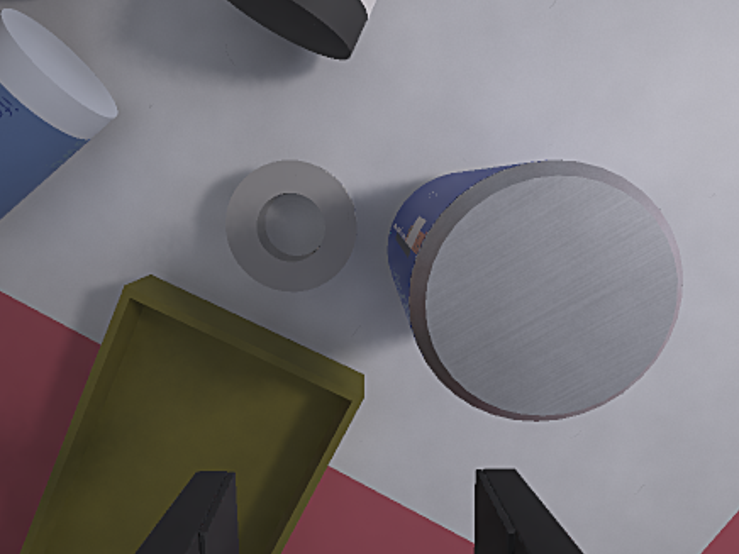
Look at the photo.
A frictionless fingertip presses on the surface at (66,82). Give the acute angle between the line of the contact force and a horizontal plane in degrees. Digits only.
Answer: 1
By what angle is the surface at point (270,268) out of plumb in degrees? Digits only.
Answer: 89
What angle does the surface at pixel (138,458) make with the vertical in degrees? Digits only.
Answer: 90
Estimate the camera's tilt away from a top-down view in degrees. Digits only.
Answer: 11
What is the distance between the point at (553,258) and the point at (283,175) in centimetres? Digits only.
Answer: 13
